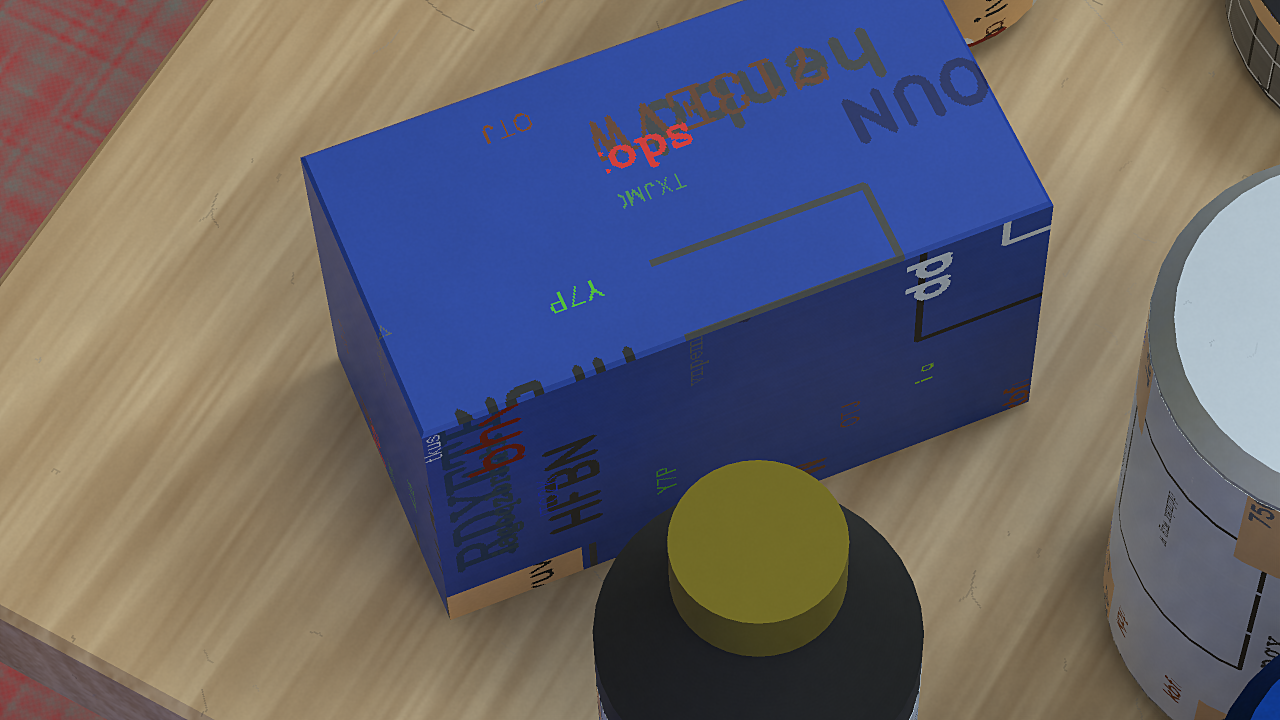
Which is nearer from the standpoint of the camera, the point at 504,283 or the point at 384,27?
the point at 504,283

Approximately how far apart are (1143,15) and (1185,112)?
0.025 meters

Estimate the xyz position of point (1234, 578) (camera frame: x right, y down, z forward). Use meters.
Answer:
(0.104, 0.038, 0.698)

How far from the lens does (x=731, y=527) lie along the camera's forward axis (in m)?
0.658

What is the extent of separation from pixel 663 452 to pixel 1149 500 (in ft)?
0.319

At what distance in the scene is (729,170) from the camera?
73.7 centimetres

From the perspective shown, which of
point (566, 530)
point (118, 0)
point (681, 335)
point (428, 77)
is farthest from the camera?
point (118, 0)

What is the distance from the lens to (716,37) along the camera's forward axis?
0.751 m

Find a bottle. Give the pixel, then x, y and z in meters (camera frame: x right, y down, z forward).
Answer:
[758,609], at (0.019, 0.041, 0.651)

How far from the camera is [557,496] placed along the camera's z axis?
75.2cm

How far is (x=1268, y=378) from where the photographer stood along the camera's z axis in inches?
26.63

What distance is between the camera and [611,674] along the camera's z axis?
0.682 metres

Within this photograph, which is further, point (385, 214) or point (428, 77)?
point (428, 77)

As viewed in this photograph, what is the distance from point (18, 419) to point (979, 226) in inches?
8.07

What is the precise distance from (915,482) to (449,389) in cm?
11.9

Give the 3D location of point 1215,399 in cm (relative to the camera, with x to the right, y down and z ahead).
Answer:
(9.7, 0.7, 67.5)

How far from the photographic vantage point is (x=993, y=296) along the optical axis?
0.754 m

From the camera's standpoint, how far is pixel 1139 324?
0.808m
